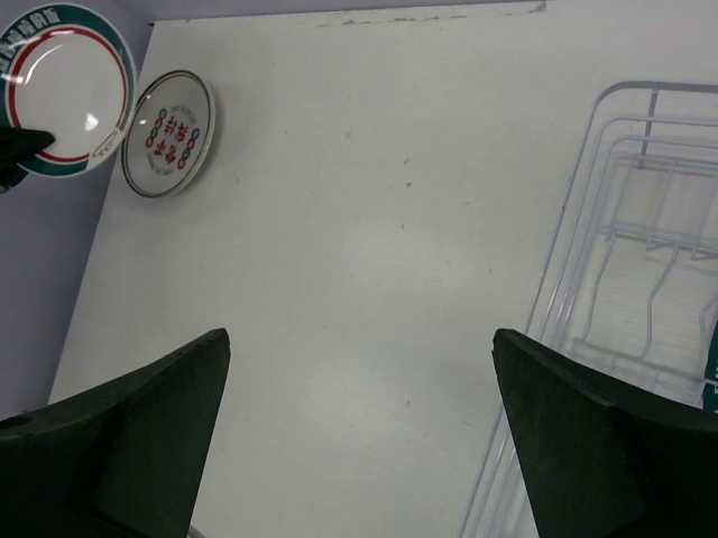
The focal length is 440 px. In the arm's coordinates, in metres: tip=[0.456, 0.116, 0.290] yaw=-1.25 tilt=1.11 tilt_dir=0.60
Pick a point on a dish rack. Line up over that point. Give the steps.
Dish rack: at (626, 296)
Spot straight below the gripper: (517, 351)
Offset right in the picture: about 0.094 m
Offset up in the picture: about 0.044 m
Picture right, in the arm's axes = (cos(yaw), sin(yaw)) = (cos(-1.25), sin(-1.25)) = (0.315, -0.949)
Picture up, in the arm's axes = (-sin(yaw), cos(yaw)) = (0.949, 0.315)
Move = offset right * picture right + offset up * picture up = 0.094 * (0.315, -0.949) + 0.044 * (0.949, 0.315) = (0.071, -0.075) m
Goal = tip + move = (0.456, 0.116) + (0.071, -0.075) = (0.527, 0.041) m
Distance to move = sqrt(0.071^2 + (-0.075)^2) = 0.103 m
Lined up before moving (within 0.02 m)? 0.103 >= 0.02, so no
